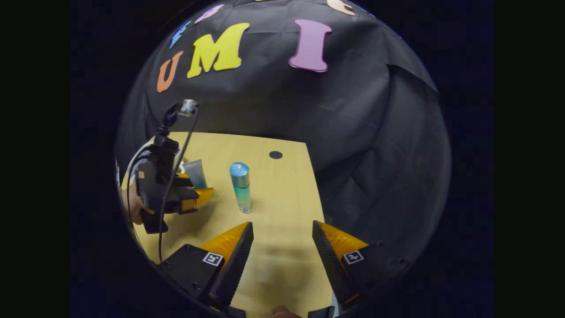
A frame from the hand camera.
Prompt: is the point at x=220, y=176 closer than 600mm to the camera
Response: Yep

Prompt: Please tell me the depth of the point at x=229, y=235 as seen from the camera. Answer in a sentence.
Response: The point at x=229, y=235 has a depth from the camera of 114mm.

Prompt: need distance the point at x=288, y=211 to the point at x=220, y=176
Answer in a sentence.
Response: From the point at x=288, y=211 to the point at x=220, y=176 it is 254mm.

Prompt: Report the depth value at the point at x=324, y=153. Answer in a sentence.
Response: The distance between the camera and the point at x=324, y=153 comes out to 786mm.

Prompt: How far is the point at x=352, y=206 away from the point at x=324, y=153? Answer in a sentence.
Response: The point at x=324, y=153 lies at a distance from the point at x=352, y=206 of about 500mm.

